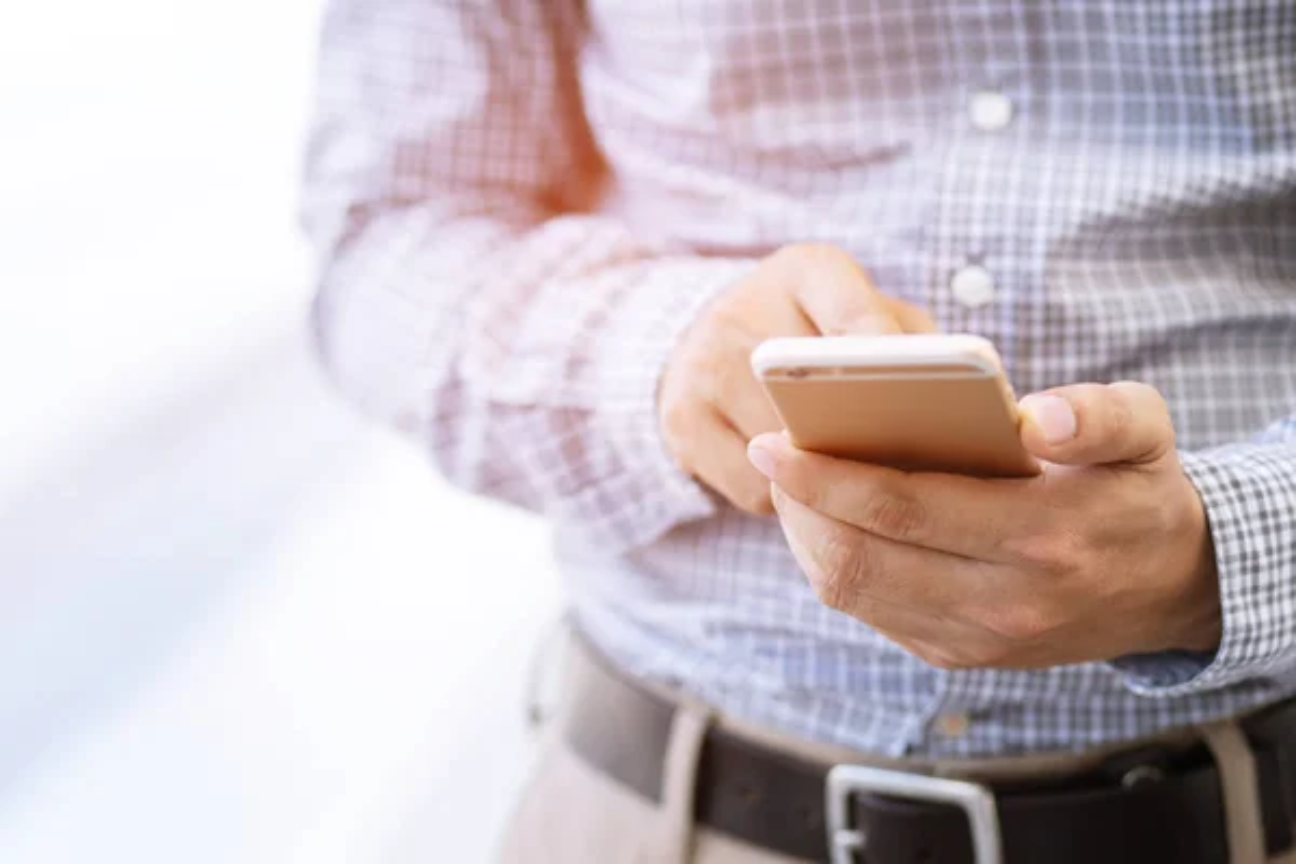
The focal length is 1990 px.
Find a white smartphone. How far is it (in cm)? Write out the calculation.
Location: (897, 402)
Edge pixels: (752, 368), (1016, 426)
Size in pixels = √((1016 − 752)² + (426 − 368)²) = 270 px
Real size ≈ 7.4 cm
Depth = focal length × real size / size in pixels = 1990 × 7.4 / 270 = 54.5 cm
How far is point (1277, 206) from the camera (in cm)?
73.7
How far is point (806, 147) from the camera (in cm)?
75.7
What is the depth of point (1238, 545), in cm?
63.9
